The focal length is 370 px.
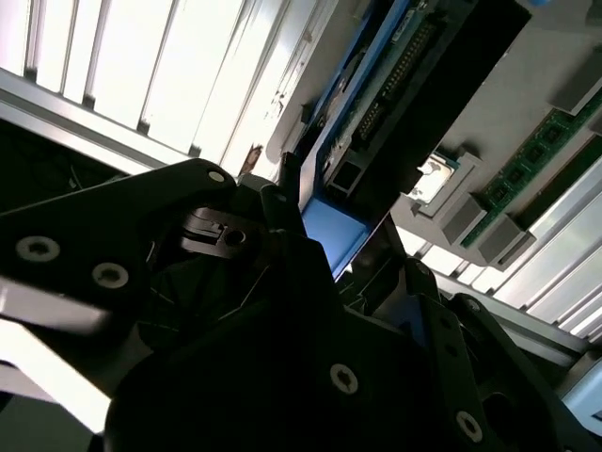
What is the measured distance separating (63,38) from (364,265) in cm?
24.4

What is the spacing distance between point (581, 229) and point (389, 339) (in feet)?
0.955

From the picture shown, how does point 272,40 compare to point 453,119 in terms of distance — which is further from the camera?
point 272,40

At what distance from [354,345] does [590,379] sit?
0.387 m

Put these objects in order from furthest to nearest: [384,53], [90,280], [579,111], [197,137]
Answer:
[197,137] > [579,111] > [384,53] > [90,280]

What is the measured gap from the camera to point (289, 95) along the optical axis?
253 mm

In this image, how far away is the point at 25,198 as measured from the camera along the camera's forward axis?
1.233 meters

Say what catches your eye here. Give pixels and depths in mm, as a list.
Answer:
- disk [395, 85]: 101 mm

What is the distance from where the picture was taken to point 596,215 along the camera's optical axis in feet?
0.942

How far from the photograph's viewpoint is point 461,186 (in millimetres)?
261

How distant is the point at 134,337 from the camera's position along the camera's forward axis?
69 mm

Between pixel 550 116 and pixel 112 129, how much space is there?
301mm

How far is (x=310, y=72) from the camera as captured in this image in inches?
9.48

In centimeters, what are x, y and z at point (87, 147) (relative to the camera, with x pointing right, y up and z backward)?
(-15.7, 5.7, -27.4)

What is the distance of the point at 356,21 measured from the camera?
0.221 m

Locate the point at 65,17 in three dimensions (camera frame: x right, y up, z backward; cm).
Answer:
(-14.8, 13.0, -23.2)

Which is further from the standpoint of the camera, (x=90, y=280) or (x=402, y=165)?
(x=402, y=165)

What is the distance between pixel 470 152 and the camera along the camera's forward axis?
10.20 inches
